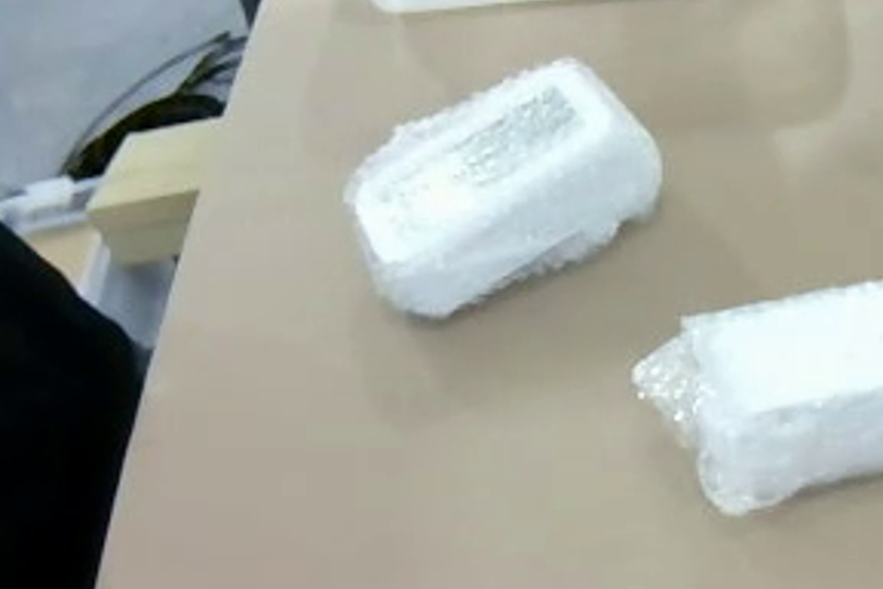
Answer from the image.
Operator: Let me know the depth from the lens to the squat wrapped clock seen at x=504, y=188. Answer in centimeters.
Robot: 53.1 cm
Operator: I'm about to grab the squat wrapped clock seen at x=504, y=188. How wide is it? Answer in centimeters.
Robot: 10.1 cm
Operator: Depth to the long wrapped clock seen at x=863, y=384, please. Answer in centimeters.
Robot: 43.0 cm
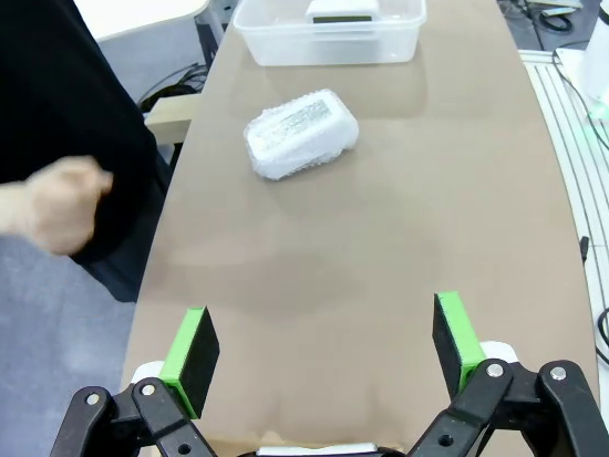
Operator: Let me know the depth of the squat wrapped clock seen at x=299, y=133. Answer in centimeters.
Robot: 53.9 cm
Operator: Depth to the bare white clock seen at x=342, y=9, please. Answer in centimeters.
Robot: 67.6 cm
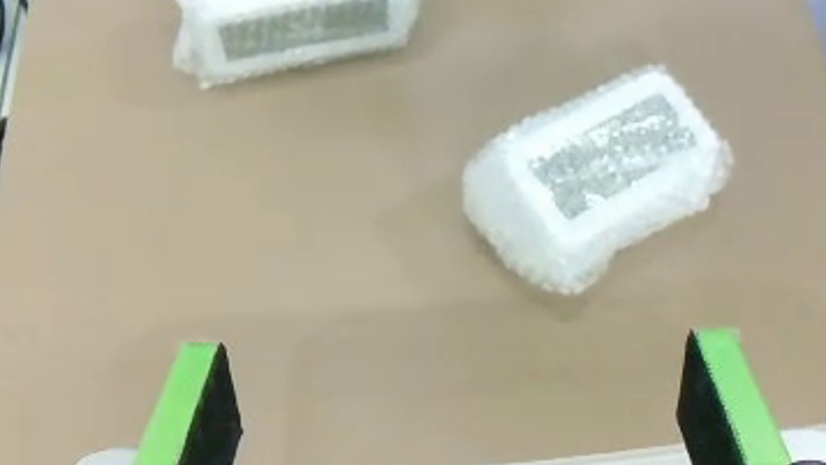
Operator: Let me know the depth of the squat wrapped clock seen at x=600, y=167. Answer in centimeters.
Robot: 46.8 cm
